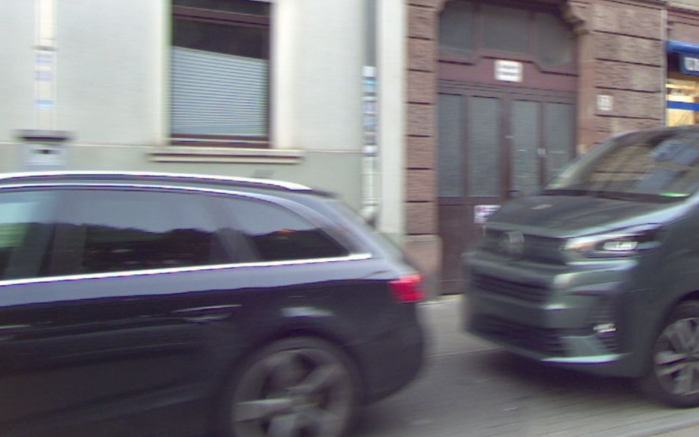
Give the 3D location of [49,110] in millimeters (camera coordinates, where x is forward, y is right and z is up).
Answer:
(6760, -2633, 928)

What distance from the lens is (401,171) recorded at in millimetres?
8020

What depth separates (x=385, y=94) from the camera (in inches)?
311

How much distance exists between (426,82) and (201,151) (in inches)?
101

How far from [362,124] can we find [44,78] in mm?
3067

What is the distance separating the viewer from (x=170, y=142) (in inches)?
280

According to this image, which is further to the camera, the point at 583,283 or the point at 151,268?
the point at 583,283

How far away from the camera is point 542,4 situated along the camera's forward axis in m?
8.99

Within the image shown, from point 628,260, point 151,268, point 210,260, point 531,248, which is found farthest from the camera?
point 531,248

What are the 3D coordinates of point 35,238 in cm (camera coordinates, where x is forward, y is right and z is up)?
(326, -131, -7)

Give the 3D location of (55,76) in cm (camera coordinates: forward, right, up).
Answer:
(678, -260, 123)

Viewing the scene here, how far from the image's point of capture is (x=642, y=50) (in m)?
9.33

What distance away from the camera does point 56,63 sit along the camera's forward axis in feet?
22.2

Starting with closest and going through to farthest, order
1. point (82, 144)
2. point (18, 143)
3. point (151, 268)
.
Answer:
point (151, 268), point (18, 143), point (82, 144)

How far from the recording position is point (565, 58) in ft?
30.2

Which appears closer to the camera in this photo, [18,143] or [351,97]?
[18,143]

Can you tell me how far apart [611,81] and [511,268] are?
17.0 ft

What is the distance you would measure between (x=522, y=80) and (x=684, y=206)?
4.55 meters

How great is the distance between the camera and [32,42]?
6.67 metres

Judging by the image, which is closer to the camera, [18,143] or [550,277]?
[550,277]

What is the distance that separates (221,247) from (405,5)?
16.5 ft

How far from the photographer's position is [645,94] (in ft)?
30.8

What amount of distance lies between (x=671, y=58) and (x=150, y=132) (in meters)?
7.04
